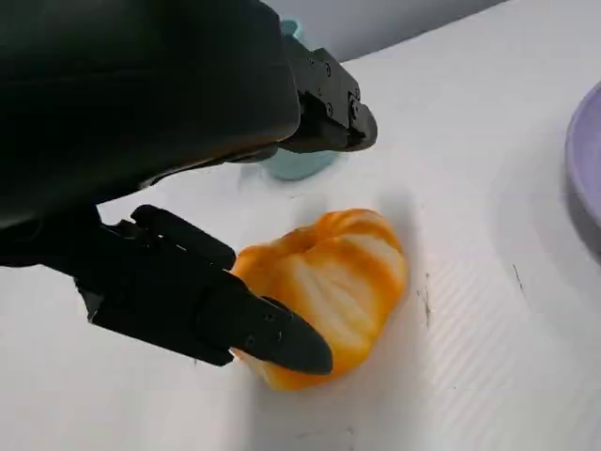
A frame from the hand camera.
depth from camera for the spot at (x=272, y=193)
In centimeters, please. Roughly 29.1 cm.
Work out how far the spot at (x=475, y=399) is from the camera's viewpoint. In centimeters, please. Roughly 15.0 cm.
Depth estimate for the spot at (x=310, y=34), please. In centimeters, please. Roughly 38.8 cm.
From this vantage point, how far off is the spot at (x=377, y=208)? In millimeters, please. Roughly 237 mm.
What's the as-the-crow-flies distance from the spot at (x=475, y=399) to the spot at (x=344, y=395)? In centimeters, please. Roughly 5.7 cm.
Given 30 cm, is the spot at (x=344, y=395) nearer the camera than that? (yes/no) Yes.
